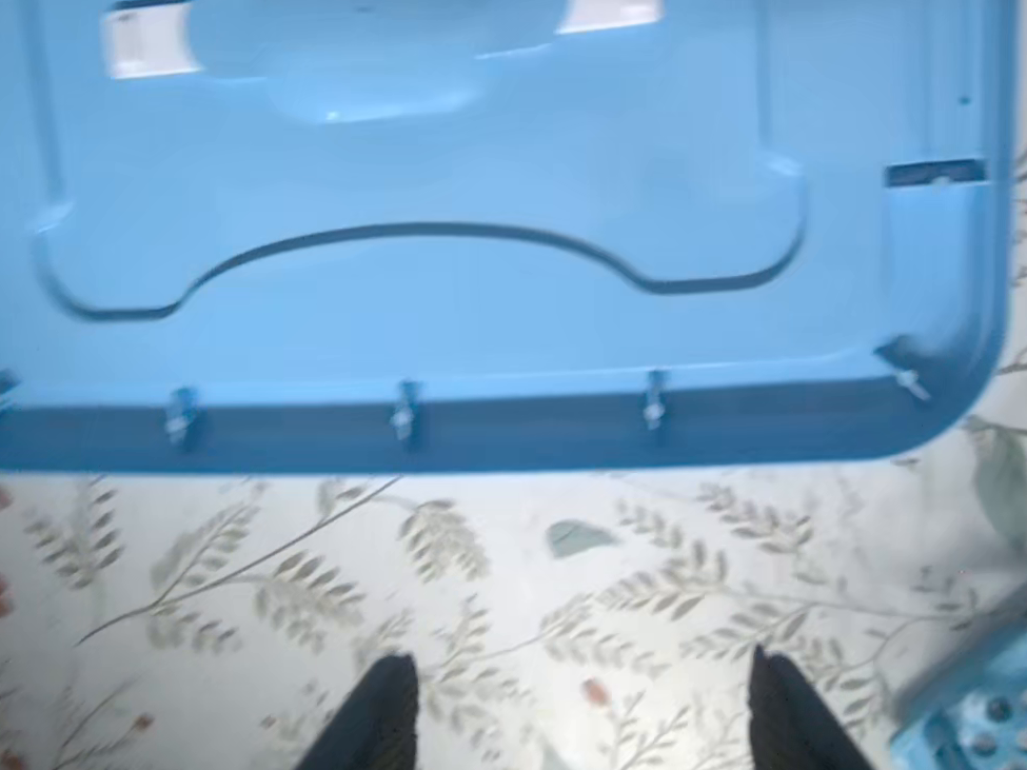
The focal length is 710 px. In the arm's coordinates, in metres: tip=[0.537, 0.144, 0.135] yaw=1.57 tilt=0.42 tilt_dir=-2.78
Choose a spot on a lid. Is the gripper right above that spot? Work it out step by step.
Lid: pixel (427, 38)
Going straight down, the gripper lands at: (637, 443)
Gap right in the image ≈ -0.060 m
Gap up in the image ≈ 0.109 m
Image right, in the arm's axes = (cos(yaw), sin(yaw)) = (cos(1.57), sin(1.57)) = (0.001, 1.000)
Image up, in the arm's axes = (-sin(yaw), cos(yaw)) = (-1.000, 0.001)
Move = gap right × image right + gap up × image up = -0.060 × (0.001, 1.000) + 0.109 × (-1.000, 0.001) = (-0.109, -0.060) m
New position = tip + move = (0.537, 0.144) + (-0.109, -0.060) = (0.428, 0.084) m
Length of the move = √((-0.109)² + (-0.060)²) = 0.124 m
Lined up (within 0.02 m)? 0.124 ≥ 0.02, so no
